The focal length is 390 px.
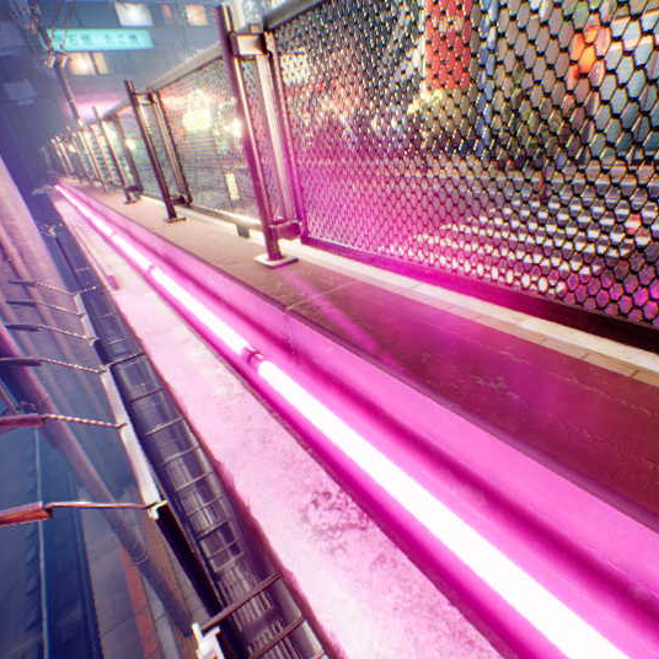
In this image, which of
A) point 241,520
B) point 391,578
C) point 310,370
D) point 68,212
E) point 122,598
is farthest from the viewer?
point 68,212

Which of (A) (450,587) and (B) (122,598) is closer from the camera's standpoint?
(A) (450,587)

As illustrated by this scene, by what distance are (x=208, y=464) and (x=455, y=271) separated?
542 cm

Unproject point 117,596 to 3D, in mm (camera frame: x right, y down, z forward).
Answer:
(-4346, 5527, 8015)

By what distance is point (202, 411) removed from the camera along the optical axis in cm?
262

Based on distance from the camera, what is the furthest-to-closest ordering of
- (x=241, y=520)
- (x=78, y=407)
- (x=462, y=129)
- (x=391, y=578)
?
(x=462, y=129)
(x=78, y=407)
(x=241, y=520)
(x=391, y=578)

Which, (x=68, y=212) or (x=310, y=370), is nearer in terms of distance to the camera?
(x=310, y=370)

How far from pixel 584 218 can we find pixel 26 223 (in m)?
10.6

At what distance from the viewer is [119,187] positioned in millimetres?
8096

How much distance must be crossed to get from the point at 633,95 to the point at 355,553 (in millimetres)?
14655

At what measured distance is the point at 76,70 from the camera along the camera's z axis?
33399mm

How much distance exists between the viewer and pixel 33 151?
34.6m

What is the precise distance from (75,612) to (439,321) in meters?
11.8

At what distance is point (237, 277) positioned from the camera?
8.28 ft

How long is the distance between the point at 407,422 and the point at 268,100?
206cm

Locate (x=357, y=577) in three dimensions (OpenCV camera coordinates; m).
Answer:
(0.11, 0.98, 1.48)

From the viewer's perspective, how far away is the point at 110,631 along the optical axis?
742cm

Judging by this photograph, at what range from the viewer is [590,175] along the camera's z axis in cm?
907

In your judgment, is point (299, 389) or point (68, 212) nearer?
point (299, 389)

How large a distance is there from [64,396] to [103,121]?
6078 mm

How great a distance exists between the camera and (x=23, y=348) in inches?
333

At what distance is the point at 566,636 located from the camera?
2.53ft

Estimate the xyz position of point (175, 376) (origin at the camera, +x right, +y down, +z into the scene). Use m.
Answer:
(-1.18, 0.38, 3.08)
